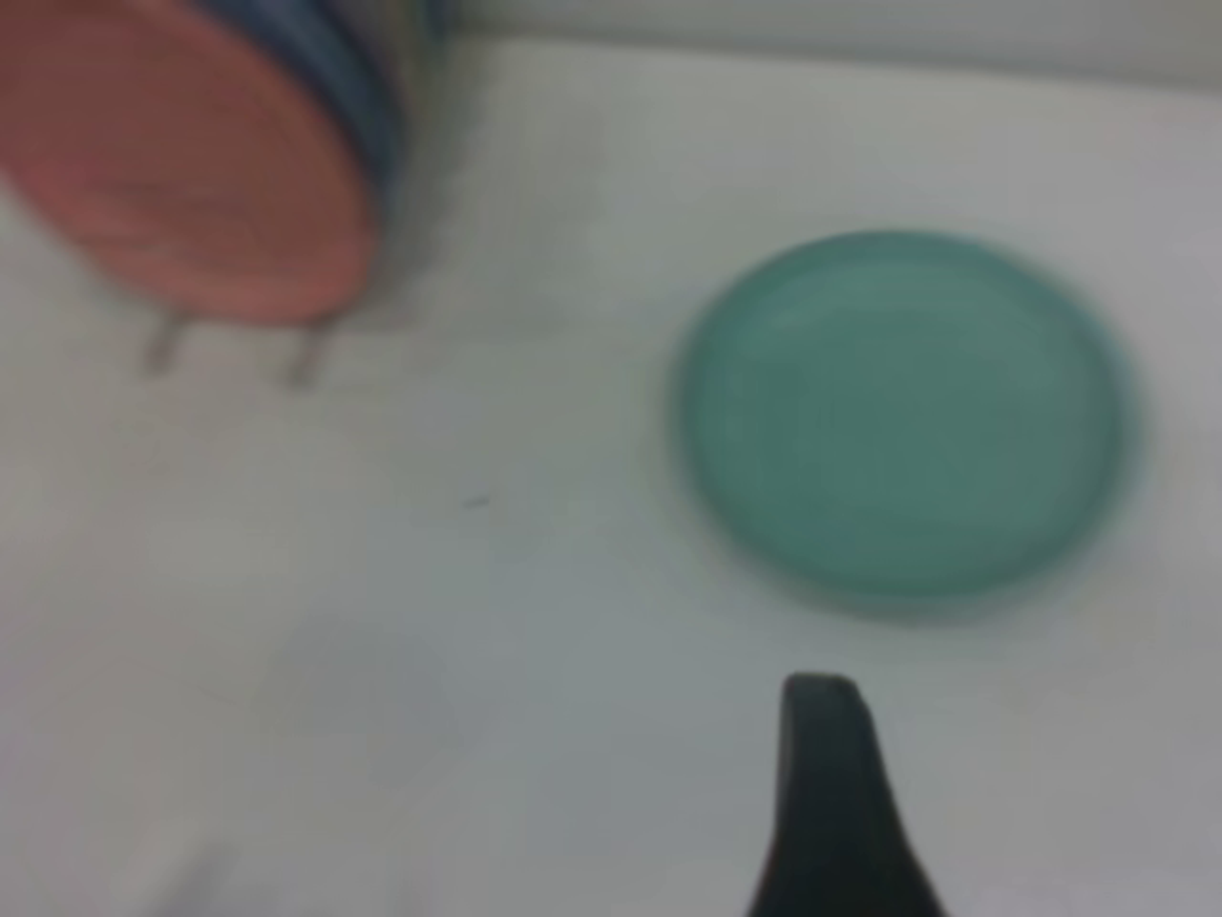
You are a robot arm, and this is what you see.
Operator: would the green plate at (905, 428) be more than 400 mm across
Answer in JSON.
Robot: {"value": false}
